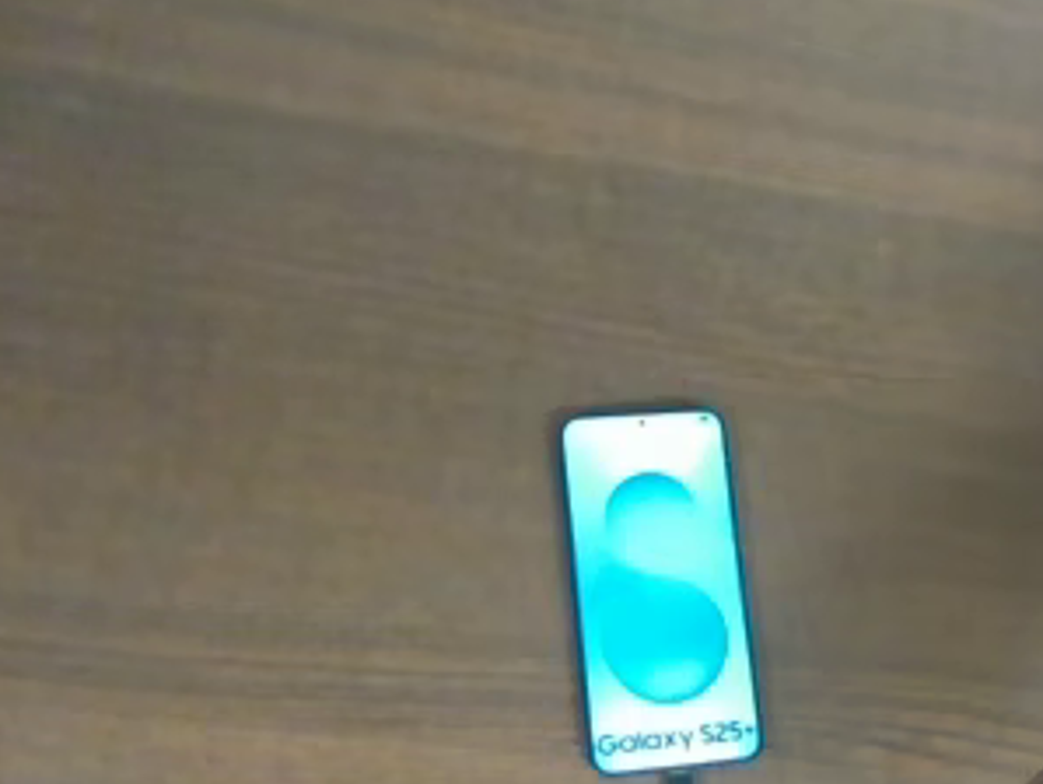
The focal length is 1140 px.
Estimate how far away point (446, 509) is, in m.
0.498
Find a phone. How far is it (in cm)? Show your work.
Location: (666, 645)
Opposite edges: (643, 412), (677, 767)
Apparent span = sqrt((677 - 643)^2 + (767 - 412)^2) = 357 px
Real span ≈ 15.8 cm
Distance from the camera = focal length * real span / apparent span = 1140 * 15.8 / 357 = 50.5 cm
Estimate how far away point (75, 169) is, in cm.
49.7
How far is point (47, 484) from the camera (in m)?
0.470
